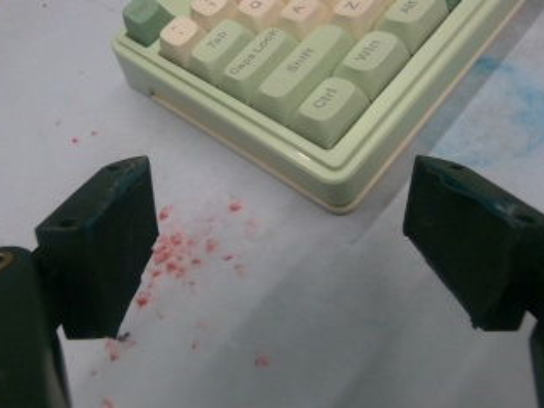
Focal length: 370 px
what is distance of the point at (x=317, y=62) to the camera
A rough figure will do. -> 128 mm
How far is the point at (x=201, y=339) from where the picture was taken? A rough figure will do. -> 125 mm
Is the point at (x=77, y=337) farther from the camera than the point at (x=277, y=123), or is it the other way around? -> the point at (x=277, y=123)
Need to know the nearer one: the point at (x=279, y=209) or the point at (x=315, y=308). -> the point at (x=315, y=308)
How far does the camera sit from the point at (x=371, y=330)? A rough figure will do. -> 112 mm
